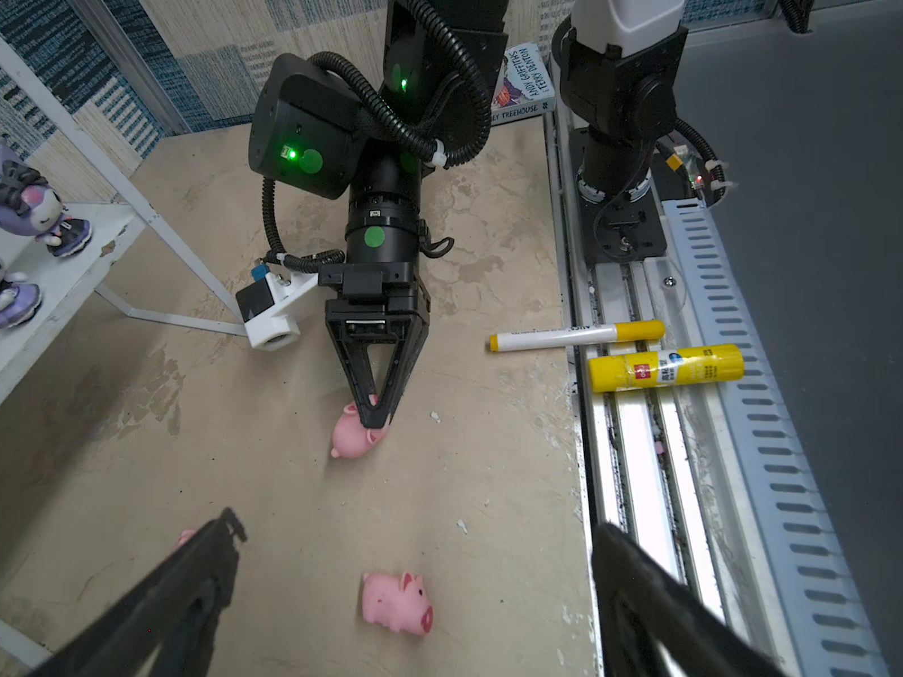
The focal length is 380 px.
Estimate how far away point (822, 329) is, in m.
0.288
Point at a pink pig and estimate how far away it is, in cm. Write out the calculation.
Location: (395, 600)
Edge pixels: (362, 603), (429, 603)
Span in pixels = 429 - 362 = 67 px
True span: about 4.2 cm
Depth = focal length * true span / span in pixels = 380 * 4.2 / 67 = 23.8 cm
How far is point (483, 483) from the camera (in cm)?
28.6
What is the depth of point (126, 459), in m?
0.368
